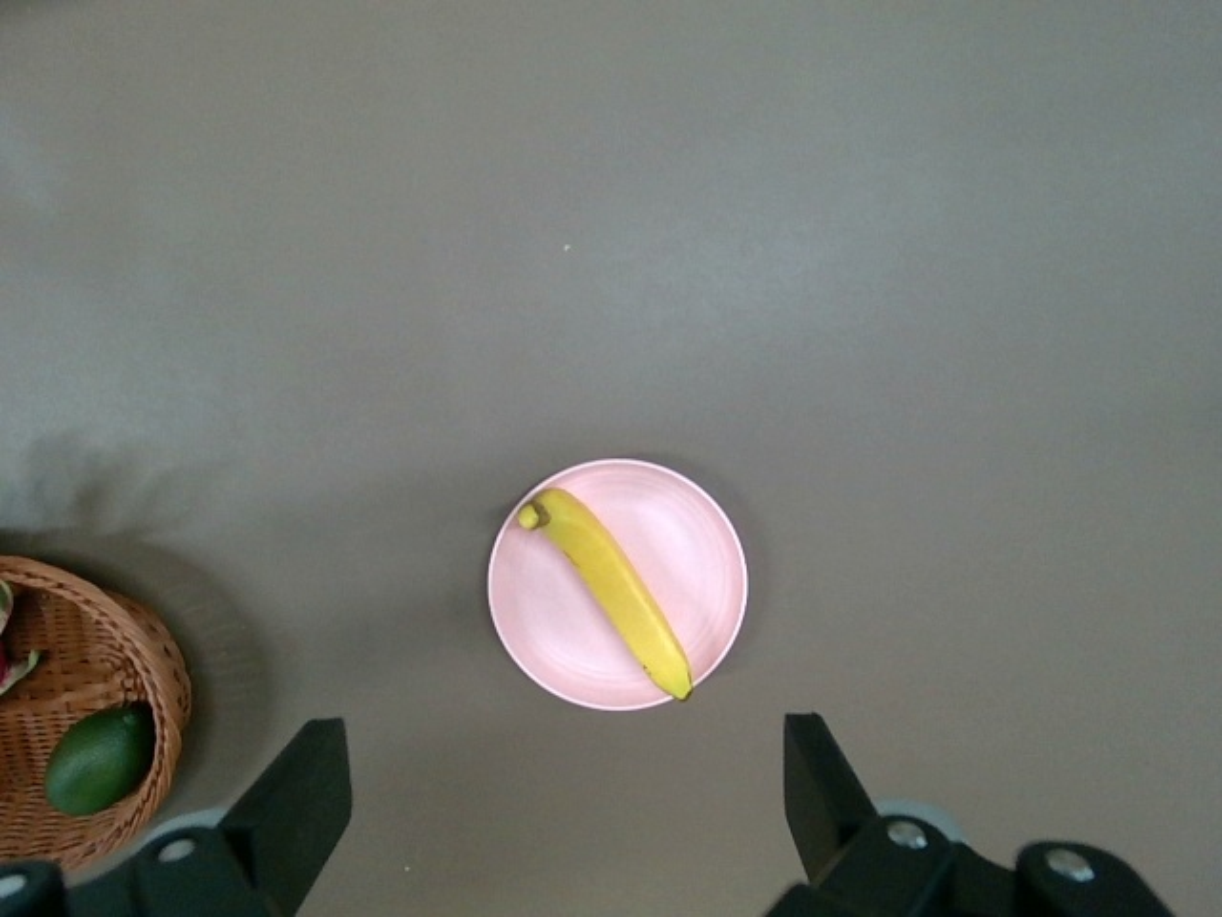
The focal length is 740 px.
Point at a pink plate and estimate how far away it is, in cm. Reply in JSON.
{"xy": [676, 535], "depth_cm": 56.8}
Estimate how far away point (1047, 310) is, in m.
0.548
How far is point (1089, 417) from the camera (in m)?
0.558
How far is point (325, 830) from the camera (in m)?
0.138
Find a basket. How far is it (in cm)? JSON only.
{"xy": [107, 658], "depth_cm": 57.3}
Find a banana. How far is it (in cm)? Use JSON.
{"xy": [554, 511], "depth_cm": 54.4}
